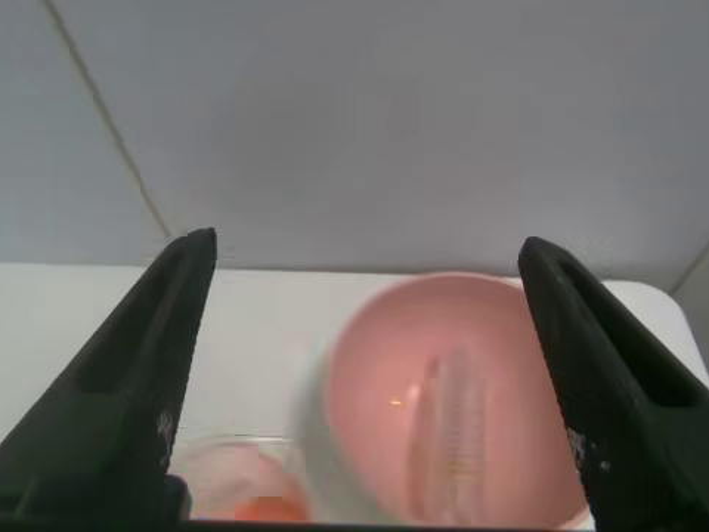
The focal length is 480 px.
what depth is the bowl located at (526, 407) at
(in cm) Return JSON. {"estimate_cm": 28.3}
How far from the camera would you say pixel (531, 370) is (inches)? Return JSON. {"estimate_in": 11.3}
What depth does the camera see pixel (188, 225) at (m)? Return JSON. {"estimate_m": 0.358}
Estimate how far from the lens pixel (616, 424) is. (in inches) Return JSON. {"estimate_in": 3.1}
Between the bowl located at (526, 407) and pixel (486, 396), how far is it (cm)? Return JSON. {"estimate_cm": 2.3}
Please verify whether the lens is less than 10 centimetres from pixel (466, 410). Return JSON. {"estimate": false}
